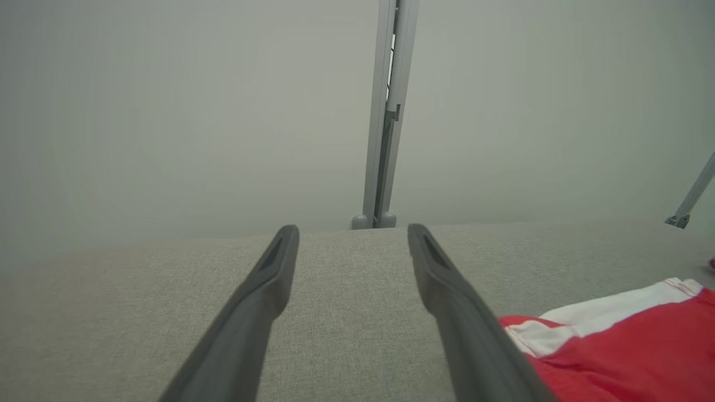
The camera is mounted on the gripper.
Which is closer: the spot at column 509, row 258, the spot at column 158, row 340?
The spot at column 158, row 340
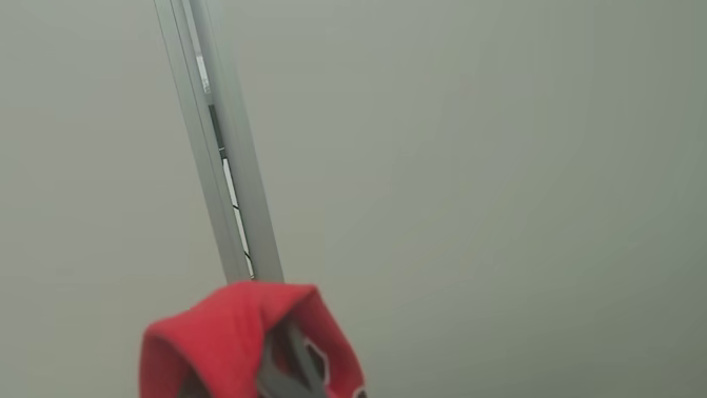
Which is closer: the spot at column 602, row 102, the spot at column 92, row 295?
The spot at column 92, row 295
